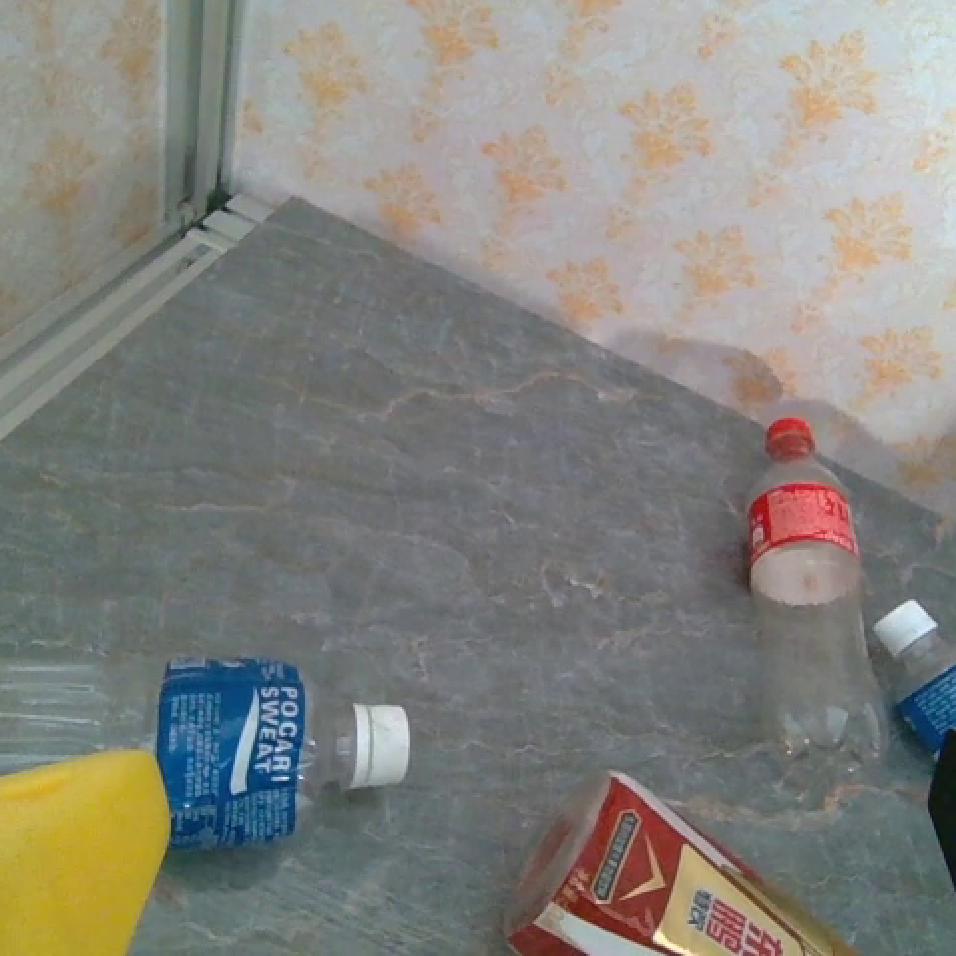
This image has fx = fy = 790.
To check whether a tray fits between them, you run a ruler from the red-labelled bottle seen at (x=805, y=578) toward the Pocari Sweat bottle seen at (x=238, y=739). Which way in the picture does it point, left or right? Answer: Left
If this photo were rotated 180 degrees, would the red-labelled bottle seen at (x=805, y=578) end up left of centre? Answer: Yes
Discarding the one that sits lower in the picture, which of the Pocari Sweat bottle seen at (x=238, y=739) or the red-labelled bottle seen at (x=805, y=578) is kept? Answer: The red-labelled bottle
